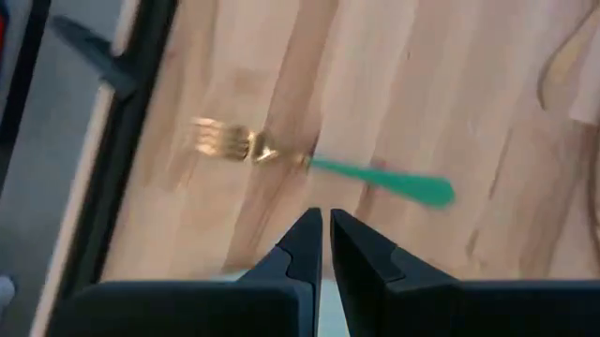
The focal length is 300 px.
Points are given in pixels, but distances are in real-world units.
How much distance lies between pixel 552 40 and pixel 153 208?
0.338m

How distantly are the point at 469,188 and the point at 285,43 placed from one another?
183mm

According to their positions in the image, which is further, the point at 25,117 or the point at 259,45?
the point at 25,117

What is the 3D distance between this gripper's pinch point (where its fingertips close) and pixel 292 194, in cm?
13.1

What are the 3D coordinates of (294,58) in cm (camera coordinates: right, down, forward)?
(-0.6, -9.0, 24.0)

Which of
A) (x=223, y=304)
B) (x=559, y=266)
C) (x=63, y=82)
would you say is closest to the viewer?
(x=223, y=304)

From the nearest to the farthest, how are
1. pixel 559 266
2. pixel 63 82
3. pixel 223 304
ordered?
pixel 223 304 < pixel 559 266 < pixel 63 82

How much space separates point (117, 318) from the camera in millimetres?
34

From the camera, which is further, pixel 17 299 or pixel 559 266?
pixel 17 299

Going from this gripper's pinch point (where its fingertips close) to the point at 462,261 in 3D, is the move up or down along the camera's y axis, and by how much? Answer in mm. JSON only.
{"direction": "down", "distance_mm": 50}

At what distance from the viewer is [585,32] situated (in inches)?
8.97

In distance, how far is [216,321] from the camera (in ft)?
0.113

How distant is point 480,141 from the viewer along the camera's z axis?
23.2 centimetres

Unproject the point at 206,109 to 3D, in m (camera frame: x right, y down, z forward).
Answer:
(-0.077, -0.049, 0.243)

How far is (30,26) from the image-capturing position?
107.5cm

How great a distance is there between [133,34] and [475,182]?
28.7 centimetres

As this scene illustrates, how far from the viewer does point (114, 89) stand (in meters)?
0.219

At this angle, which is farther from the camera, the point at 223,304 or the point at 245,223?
the point at 245,223

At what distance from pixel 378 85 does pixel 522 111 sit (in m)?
0.112

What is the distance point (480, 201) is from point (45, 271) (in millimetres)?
1433

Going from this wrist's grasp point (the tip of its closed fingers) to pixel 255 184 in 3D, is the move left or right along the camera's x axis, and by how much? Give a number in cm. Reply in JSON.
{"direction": "left", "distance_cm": 4.7}

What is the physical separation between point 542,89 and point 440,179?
0.104m

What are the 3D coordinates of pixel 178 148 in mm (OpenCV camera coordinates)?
(-100, -19, 244)

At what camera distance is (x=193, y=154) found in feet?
0.797

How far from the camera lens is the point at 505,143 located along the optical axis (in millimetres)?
231

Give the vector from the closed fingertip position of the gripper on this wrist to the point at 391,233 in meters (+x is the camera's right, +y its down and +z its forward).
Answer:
(0.059, 0.029, 0.126)

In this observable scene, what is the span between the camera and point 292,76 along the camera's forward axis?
0.240 m
